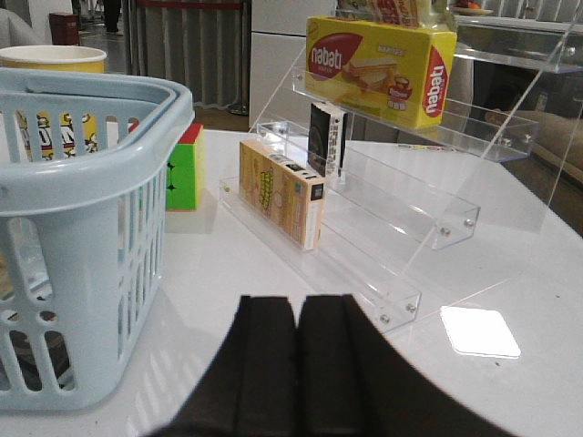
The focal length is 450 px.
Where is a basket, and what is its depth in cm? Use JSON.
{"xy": [82, 218], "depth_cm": 21.5}
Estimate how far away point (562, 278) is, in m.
0.491
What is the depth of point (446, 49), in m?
0.418
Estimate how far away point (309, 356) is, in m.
0.090
